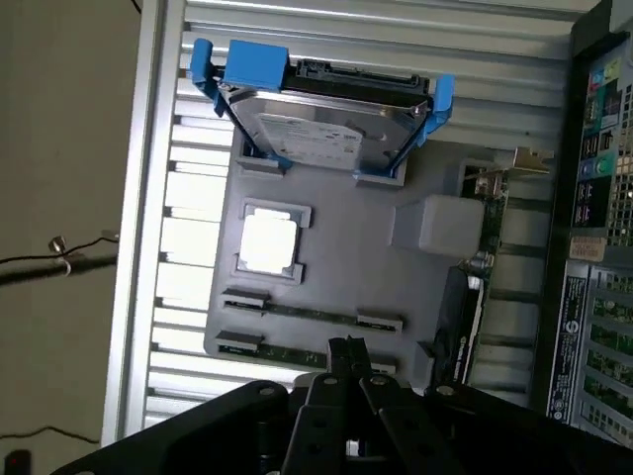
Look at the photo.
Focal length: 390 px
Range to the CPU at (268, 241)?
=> 31.2 centimeters
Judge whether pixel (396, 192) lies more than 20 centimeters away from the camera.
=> yep
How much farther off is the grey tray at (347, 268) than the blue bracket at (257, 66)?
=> 15.3 centimeters
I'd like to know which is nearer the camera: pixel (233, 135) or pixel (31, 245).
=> pixel (233, 135)
